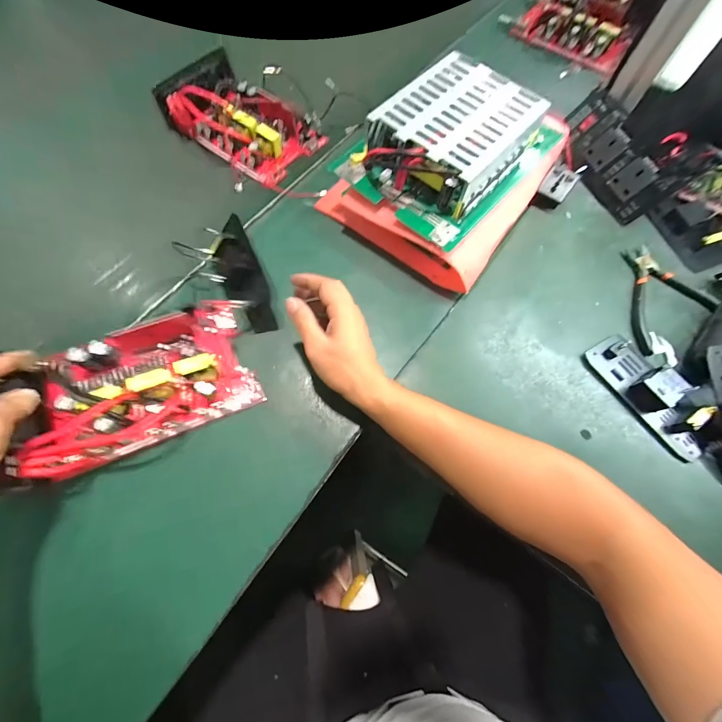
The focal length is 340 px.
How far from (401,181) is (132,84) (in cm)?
70.5

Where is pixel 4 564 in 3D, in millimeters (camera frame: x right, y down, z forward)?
(-320, 182, 303)

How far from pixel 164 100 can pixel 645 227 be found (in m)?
0.695

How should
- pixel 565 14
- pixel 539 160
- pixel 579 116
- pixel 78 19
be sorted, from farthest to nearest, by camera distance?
pixel 78 19
pixel 565 14
pixel 579 116
pixel 539 160

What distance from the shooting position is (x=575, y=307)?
409 millimetres

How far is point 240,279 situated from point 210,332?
7.3 centimetres

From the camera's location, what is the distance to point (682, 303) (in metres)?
0.402

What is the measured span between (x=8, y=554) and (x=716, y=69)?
981 millimetres

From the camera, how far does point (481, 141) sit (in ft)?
1.186

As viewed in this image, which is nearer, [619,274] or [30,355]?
[30,355]

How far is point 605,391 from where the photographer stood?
370 mm

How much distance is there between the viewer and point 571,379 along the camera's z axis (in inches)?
14.89

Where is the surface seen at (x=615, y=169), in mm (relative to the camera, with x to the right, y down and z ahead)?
(351, -264, 466)

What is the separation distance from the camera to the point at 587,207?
0.459 metres

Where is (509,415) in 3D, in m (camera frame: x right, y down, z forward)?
(0.173, 0.063, 0.392)

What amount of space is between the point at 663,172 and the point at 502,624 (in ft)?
2.001

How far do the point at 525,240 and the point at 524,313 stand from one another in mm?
113

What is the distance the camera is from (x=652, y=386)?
1.153 ft

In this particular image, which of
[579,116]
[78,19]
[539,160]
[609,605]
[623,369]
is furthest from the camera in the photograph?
[78,19]

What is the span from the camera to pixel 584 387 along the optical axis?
0.376 m

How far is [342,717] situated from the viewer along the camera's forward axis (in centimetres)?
37.1

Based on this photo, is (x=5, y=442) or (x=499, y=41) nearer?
(x=5, y=442)

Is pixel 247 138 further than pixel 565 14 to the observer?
No
